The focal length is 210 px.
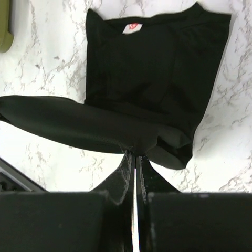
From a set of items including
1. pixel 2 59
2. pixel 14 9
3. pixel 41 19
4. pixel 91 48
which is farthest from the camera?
pixel 2 59

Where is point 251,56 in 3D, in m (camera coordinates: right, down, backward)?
(0.154, -0.084, -0.240)

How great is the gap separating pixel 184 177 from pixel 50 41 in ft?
1.215

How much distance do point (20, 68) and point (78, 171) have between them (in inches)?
11.11

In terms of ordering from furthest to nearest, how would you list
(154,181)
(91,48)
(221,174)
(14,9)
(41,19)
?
1. (14,9)
2. (41,19)
3. (91,48)
4. (221,174)
5. (154,181)

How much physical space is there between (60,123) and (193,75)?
0.603ft

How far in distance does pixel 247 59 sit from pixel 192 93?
7.7 cm

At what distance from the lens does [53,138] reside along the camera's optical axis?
21.8 centimetres

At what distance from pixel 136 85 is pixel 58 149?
0.798ft

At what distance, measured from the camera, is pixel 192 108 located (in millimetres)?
280

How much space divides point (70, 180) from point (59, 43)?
28.6 centimetres

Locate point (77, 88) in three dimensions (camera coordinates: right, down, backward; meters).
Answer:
(-0.094, -0.073, -0.404)

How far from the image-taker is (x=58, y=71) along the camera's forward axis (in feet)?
1.406

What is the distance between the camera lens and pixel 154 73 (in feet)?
1.015

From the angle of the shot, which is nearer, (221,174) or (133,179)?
(133,179)

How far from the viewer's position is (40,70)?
1.499 feet

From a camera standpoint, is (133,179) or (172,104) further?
(172,104)

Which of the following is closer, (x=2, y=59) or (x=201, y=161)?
(x=201, y=161)

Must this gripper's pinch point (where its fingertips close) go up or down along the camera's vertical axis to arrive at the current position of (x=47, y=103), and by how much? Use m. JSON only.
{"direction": "up", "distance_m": 0.045}

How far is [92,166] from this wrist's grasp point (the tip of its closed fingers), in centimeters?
27.8

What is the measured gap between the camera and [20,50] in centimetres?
48.8

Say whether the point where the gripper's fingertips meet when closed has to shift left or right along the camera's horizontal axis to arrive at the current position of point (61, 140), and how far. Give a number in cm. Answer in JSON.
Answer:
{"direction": "left", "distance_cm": 7.3}

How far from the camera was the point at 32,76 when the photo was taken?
1.565 feet

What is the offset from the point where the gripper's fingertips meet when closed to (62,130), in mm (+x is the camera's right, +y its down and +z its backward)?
(-70, -16, -59)

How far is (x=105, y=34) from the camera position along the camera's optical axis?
0.339 m

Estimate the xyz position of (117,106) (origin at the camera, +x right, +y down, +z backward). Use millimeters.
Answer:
(-14, -32, -338)

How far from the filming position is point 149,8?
0.995 ft
